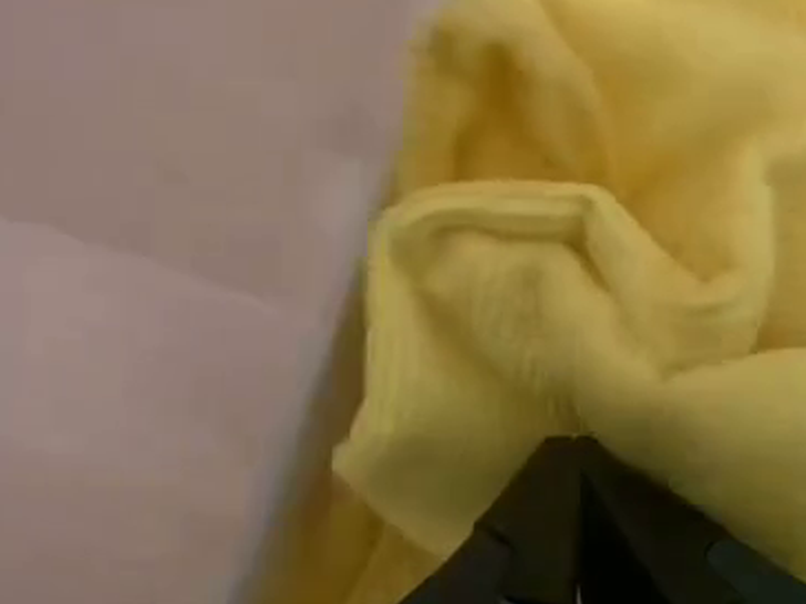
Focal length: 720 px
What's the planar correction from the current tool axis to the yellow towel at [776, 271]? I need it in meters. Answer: 0.029 meters right; 0.028 meters up
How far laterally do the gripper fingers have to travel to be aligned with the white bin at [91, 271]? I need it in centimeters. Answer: 9.8 centimeters left
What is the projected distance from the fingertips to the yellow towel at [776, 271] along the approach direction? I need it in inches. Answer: about 0.3 inches
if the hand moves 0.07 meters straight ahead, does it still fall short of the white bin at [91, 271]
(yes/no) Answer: no
